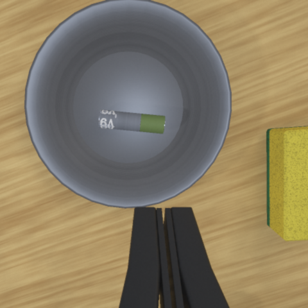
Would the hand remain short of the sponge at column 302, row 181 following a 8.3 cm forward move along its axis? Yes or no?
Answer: yes
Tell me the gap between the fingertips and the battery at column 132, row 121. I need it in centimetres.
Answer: about 17.5 cm
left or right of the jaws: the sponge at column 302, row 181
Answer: right
